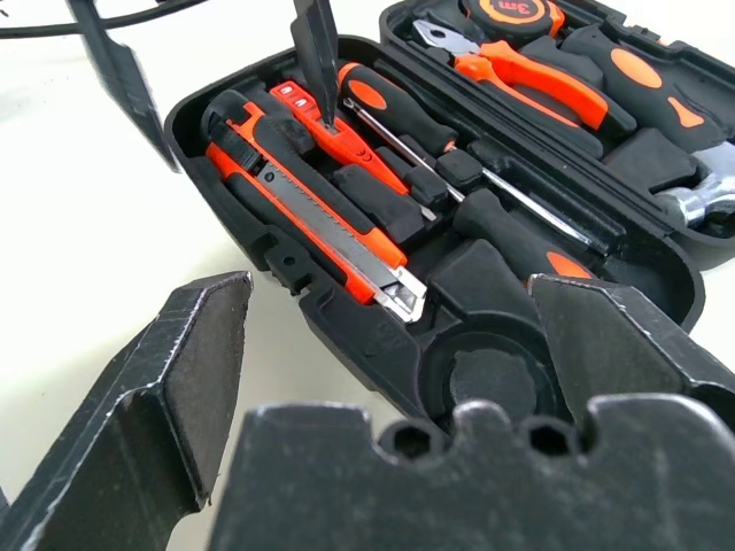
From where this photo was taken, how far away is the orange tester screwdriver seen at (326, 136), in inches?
9.3 in
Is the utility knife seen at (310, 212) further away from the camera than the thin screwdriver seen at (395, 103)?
no
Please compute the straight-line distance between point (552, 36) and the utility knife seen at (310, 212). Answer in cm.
22.1 cm
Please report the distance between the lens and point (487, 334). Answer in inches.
7.2 in
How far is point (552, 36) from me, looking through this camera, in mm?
302 mm
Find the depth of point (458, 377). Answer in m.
0.169 m
